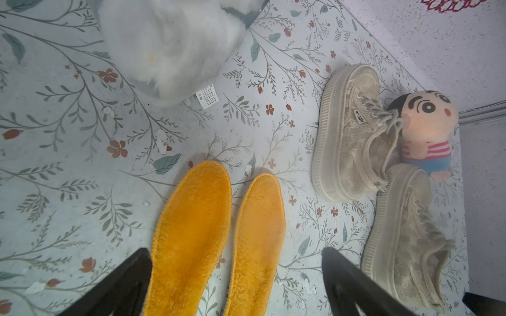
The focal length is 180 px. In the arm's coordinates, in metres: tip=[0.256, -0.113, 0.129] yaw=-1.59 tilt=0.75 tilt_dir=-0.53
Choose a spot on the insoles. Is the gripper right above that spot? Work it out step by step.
Insoles: at (191, 232)
Going straight down, the gripper lands at: (199, 222)
Offset right in the picture: about -0.008 m
Offset up in the picture: about -0.010 m
Picture right, in the arm's axes = (cos(yaw), sin(yaw)) = (cos(-1.59), sin(-1.59)) = (-0.019, -1.000)
Picture up, in the arm's axes = (-sin(yaw), cos(yaw)) = (1.000, -0.019)
Move = offset right * picture right + offset up * picture up = -0.008 * (-0.019, -1.000) + (-0.010) * (1.000, -0.019) = (-0.010, 0.008) m
Target = tip + move = (0.256, -0.113) + (-0.010, 0.008) = (0.246, -0.105) m
Length of the move = sqrt((-0.010)^2 + 0.008^2) = 0.013 m
Lined up (within 0.02 m)? 0.013 < 0.02, so yes
